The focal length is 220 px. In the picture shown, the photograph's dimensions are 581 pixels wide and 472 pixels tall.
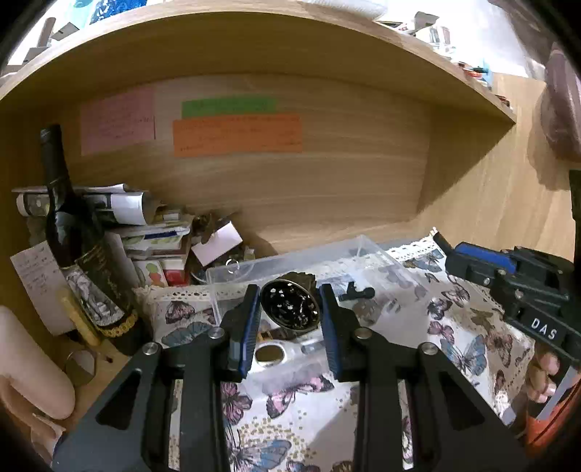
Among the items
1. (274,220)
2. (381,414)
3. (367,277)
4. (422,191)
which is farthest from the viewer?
(422,191)

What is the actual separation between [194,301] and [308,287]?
0.758 feet

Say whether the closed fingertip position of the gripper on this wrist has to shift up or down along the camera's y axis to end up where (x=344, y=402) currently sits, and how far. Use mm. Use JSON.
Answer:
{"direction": "down", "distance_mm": 148}

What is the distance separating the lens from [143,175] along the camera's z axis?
0.288 metres

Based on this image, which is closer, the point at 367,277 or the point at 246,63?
the point at 246,63

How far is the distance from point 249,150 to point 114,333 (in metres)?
0.321

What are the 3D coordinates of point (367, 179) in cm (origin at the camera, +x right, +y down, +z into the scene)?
(15.4, -10.9, 41.5)

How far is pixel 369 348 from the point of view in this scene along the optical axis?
0.066m

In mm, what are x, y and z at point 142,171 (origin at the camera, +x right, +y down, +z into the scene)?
(-230, -99, 285)

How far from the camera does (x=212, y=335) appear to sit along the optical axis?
7.5cm

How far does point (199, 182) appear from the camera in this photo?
327 millimetres

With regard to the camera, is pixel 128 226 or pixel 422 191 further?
pixel 422 191

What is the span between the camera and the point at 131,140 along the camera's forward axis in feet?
0.836

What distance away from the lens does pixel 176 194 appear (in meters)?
0.322

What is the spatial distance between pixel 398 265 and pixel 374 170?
0.688 feet

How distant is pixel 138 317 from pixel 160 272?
0.227 ft

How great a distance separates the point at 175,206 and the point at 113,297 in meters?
0.186

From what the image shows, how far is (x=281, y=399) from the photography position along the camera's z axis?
0.627ft

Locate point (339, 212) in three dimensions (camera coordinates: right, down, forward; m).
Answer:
(0.098, -0.044, 0.434)

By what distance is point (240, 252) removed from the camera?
0.349 meters

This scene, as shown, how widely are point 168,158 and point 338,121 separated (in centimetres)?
28.3

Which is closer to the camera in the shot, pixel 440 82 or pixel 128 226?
pixel 440 82

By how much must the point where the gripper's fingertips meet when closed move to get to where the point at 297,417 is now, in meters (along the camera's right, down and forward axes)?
(0.008, 0.153, 0.042)

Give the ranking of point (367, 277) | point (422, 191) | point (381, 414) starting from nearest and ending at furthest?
point (381, 414), point (367, 277), point (422, 191)

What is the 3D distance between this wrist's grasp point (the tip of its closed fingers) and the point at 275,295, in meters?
0.012

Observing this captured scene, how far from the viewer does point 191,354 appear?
0.207ft

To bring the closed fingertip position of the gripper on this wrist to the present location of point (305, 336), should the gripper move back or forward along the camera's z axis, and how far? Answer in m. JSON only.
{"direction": "forward", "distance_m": 0.123}
